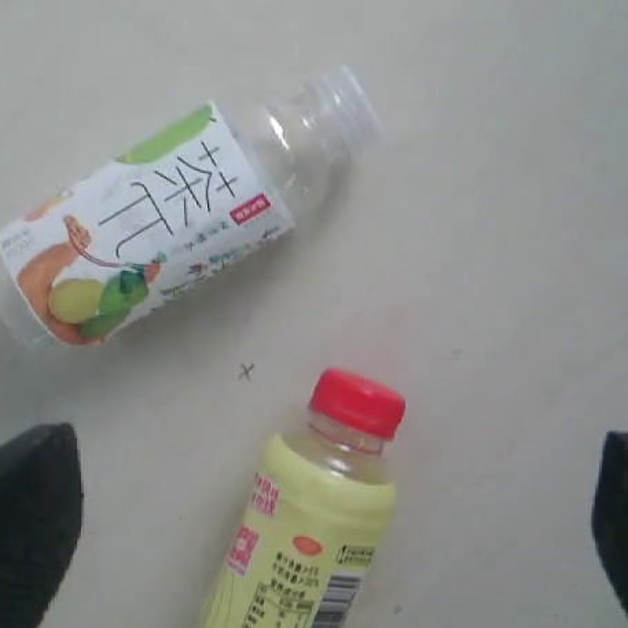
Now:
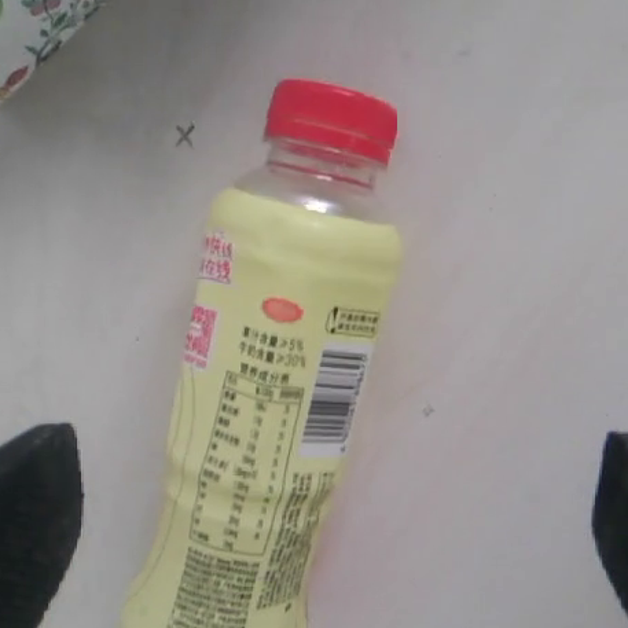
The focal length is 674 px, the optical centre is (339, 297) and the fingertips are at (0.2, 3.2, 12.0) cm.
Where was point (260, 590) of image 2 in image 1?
out of view
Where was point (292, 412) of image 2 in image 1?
[302, 619]
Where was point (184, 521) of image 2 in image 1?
out of view
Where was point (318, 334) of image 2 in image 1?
[329, 564]
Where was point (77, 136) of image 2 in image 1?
[163, 363]
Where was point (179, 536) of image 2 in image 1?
out of view
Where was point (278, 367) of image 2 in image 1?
[298, 586]
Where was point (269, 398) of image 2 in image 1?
[289, 609]
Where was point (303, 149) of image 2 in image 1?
[335, 424]
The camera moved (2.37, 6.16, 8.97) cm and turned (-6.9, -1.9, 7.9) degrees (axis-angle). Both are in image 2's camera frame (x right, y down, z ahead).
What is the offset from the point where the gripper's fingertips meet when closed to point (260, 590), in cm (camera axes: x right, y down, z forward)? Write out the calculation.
In image 1: out of view, so can't triangulate
Depth by eye ~ 20.6 cm
Right of the camera ~ -2.4 cm
Down from the camera ~ 8.8 cm
Offset = (right, down, depth) - fingertips = (-2.4, 8.8, 20.6) - (0.2, 3.2, 12.0) = (-2.6, 5.6, 8.6) cm
If I closed now, would that point be between the fingertips? no
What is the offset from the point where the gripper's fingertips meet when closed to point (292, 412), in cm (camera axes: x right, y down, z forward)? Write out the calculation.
In image 1: (302, 619)
Lens distortion: small
Without the rotation = (302, 619) rotated by (6.9, 1.9, -7.9) degrees = (363, 525)
Shift in y = 525 - 412 = 113 px
Pixels from centre = 525 - 297 = 228 px
Depth = (focal length * move down - pixels from centre * move ahead) / shift = (674 * 6.16 - 228 * 8.97) / 113 = (4151.84 - 2045.16) / 113 = 2106.68 / 113 = 18.6 cm
Right of the camera = (x - centre x) * depth / focal length = (292 - 339) * 18.6 / 674 = -1.3 cm
Down from the camera = (y - centre y) * depth / focal length = (412 - 297) * 18.6 / 674 = 3.2 cm
Offset = (right, down, depth) - fingertips = (-1.3, 3.2, 18.6) - (0.2, 3.2, 12.0) = (-1.5, 0.0, 6.6) cm
If I closed now, would that point be between the fingertips? no
